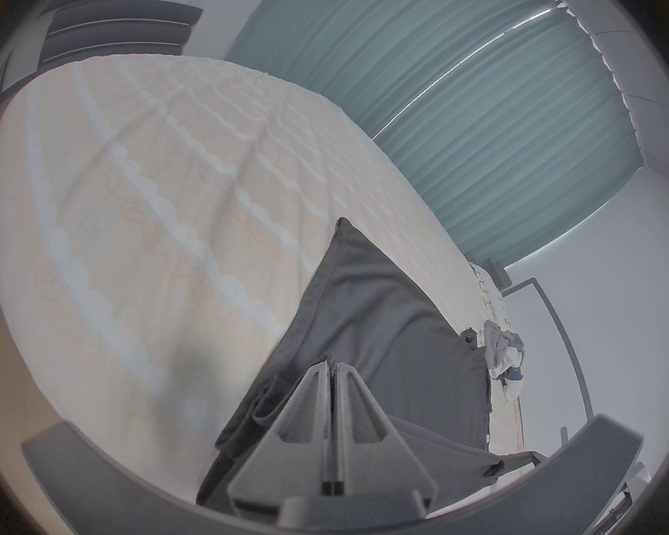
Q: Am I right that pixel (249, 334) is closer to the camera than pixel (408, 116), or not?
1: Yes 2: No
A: 1
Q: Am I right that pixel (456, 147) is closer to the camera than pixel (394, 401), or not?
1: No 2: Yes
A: 1
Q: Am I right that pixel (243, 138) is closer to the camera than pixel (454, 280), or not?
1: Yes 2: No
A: 1
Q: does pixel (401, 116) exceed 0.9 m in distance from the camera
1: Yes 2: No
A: 1
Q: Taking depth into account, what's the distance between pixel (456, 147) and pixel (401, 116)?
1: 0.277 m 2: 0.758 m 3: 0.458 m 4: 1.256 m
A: 3
